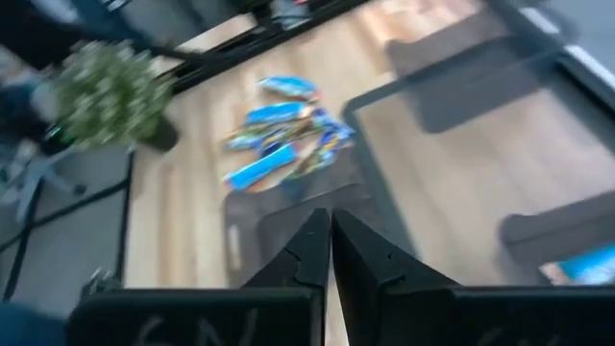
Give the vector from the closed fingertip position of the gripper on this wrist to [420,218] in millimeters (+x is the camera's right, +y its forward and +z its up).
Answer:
(135, 287, -43)

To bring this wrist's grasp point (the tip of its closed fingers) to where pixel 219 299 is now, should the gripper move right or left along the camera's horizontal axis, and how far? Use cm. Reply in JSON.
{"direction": "left", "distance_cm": 2.0}

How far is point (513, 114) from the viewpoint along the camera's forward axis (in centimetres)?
41.8

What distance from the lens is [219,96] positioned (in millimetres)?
652

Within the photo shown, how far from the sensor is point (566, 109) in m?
0.398

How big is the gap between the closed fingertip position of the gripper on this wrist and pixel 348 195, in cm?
33.7

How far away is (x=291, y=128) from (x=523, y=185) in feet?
1.080

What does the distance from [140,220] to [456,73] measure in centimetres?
58.6

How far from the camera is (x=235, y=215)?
427 millimetres

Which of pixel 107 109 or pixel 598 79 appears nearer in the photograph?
pixel 598 79

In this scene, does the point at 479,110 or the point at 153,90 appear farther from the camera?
the point at 153,90

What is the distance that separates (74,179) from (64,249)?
20.51 inches

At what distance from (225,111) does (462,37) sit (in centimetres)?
43.4

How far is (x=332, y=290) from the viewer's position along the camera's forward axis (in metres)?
0.391

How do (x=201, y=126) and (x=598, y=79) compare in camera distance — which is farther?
(x=201, y=126)

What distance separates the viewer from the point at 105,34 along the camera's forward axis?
551mm

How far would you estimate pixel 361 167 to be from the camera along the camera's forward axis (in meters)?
0.459

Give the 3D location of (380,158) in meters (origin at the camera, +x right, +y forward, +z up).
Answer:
(0.109, 0.457, 0.017)

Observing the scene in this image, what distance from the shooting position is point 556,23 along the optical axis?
38.1 cm

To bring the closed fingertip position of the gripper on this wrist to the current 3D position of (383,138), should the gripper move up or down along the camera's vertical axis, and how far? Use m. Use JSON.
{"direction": "up", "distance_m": 0.065}

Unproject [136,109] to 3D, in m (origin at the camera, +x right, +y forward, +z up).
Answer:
(-0.261, 0.482, 0.094)

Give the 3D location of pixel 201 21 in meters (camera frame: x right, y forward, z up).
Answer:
(-0.572, 1.713, 0.816)

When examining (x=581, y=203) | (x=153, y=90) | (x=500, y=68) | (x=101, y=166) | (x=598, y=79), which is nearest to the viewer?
(x=581, y=203)

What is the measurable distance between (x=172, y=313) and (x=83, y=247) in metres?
2.149

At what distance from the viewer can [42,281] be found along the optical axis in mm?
1728

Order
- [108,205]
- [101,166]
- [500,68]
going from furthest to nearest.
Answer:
1. [101,166]
2. [108,205]
3. [500,68]

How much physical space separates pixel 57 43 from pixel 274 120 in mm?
392
